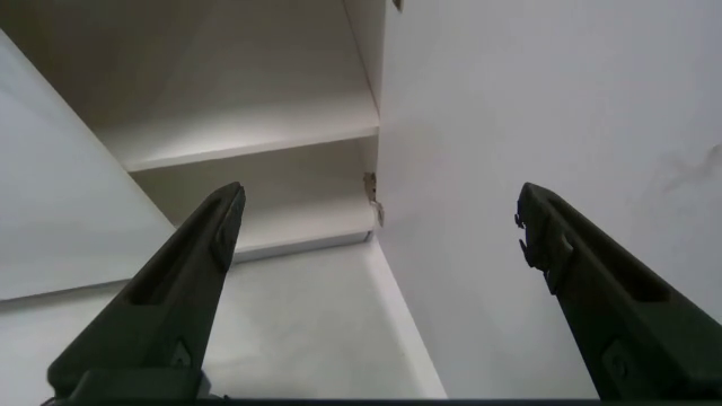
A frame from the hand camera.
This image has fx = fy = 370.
Need to know if the point at (x=152, y=94) is further from the camera than the point at (x=314, y=209). Reply YES or NO.
NO
Using depth, how far is the open shelves at pixel (x=249, y=142) from the point at (x=583, y=79) (centimetres)? Number only.
42.7
For this photo, is the open shelves at pixel (x=249, y=142) or the point at (x=583, y=79) closer to the camera?
point at (x=583, y=79)
Is the point at (x=385, y=384) at less than 30 cm from the camera? Reply YES or NO.
NO
Distance of the point at (x=194, y=69) from camera < 20 cm? Reply YES or NO.
NO
Please report the distance between the lens and the point at (x=696, y=273). Answer in centimetres. Number only.
14.6
